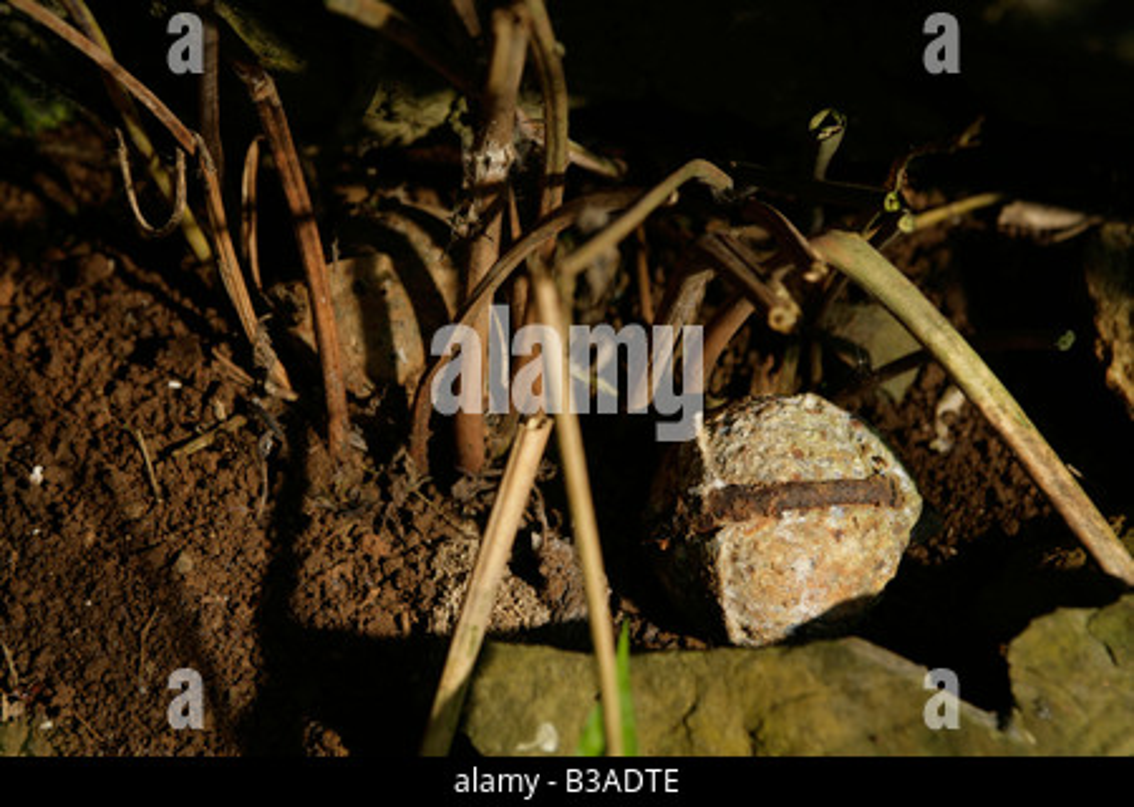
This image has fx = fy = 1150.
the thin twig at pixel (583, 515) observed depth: 269 millimetres
